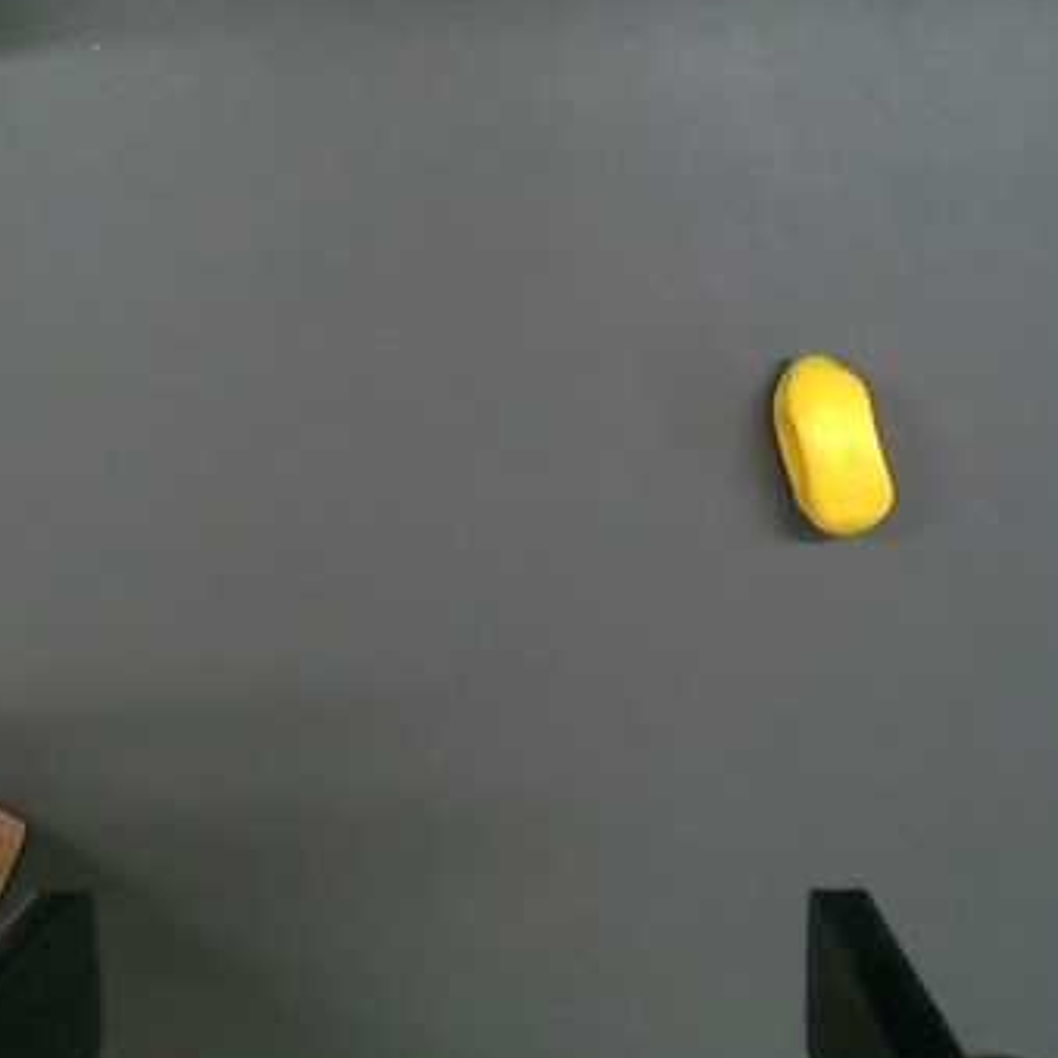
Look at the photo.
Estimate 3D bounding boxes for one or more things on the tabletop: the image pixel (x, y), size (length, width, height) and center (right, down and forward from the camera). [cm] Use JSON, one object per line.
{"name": "yellow object", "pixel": [834, 460], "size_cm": [8.3, 4.3, 4.4], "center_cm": [13.8, -3.9, 56.2]}

